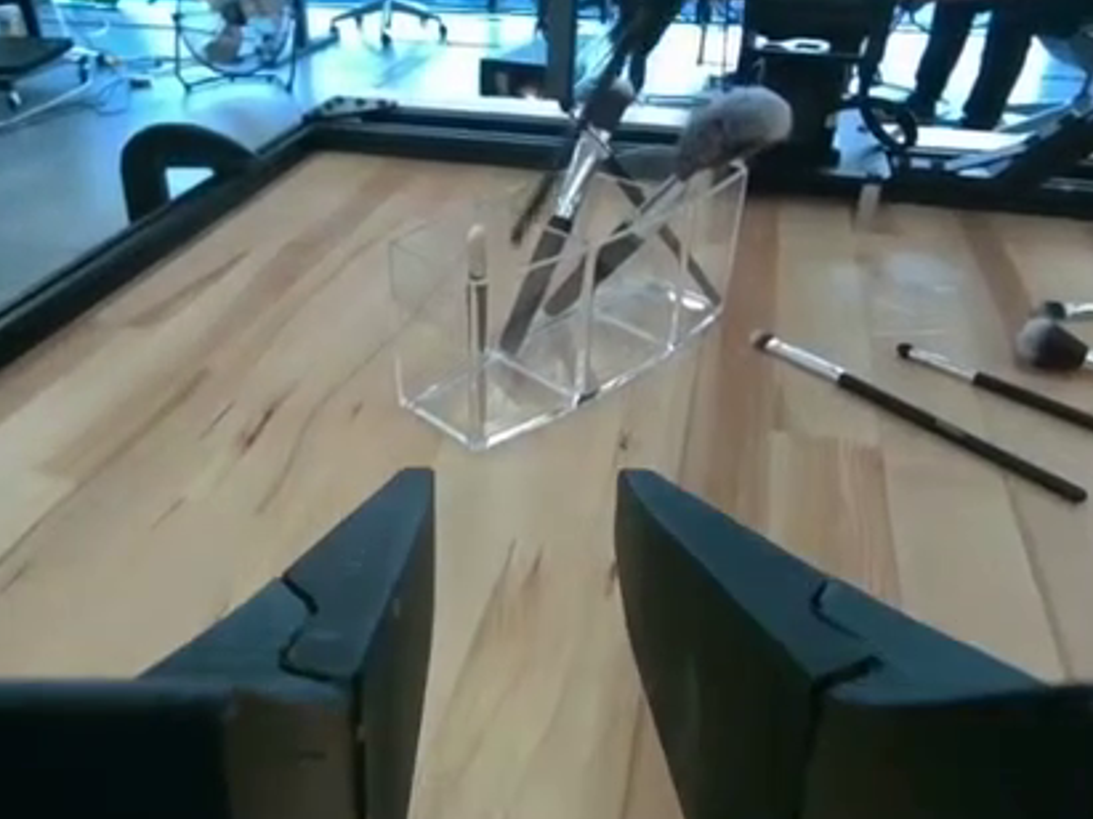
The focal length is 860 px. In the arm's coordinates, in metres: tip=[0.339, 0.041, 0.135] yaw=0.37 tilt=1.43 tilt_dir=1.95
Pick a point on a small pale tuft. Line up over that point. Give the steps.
Small pale tuft: at (1046, 347)
Going straight down, the gripper lands: below the picture
Gap right in the picture ≈ 0.263 m
Gap up in the picture ≈ 0.270 m
Picture right, in the arm's axes = (cos(yaw), sin(yaw)) = (cos(0.37), sin(0.37)) = (0.932, 0.362)
Picture up, in the arm's axes = (-sin(yaw), cos(yaw)) = (-0.362, 0.932)
Move = gap right × picture right + gap up × picture up = 0.263 × (0.932, 0.362) + 0.270 × (-0.362, 0.932) = (0.147, 0.347) m
Goal = tip + move = (0.339, 0.041) + (0.147, 0.347) = (0.486, 0.388) m
Length of the move = √(0.147² + 0.347²) = 0.377 m
Lined up before moving (within 0.02 m)? 0.377 ≥ 0.02, so no
